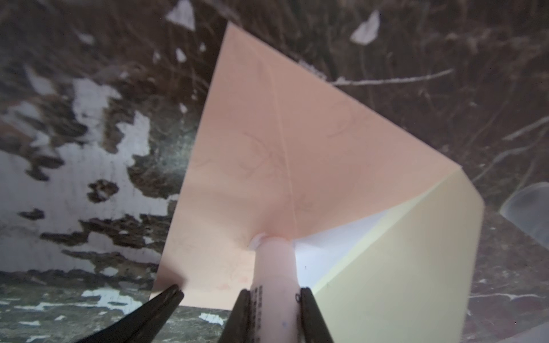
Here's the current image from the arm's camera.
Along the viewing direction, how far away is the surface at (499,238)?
Seen from the camera, the surface at (499,238) lies at a depth of 13.4 centimetres.
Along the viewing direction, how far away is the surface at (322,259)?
Seen from the camera, the surface at (322,259) lies at a depth of 12.1 centimetres.
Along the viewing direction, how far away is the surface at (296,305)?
Seen from the camera, the surface at (296,305) lies at a depth of 8.1 centimetres.
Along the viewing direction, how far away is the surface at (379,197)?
Seen from the camera, the surface at (379,197) lies at a depth of 9.5 centimetres.
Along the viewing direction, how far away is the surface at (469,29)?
Seen from the camera, the surface at (469,29) lies at a depth of 6.0 centimetres.
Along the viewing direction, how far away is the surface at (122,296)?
Seen from the camera, the surface at (122,296) lies at a depth of 12.4 centimetres.
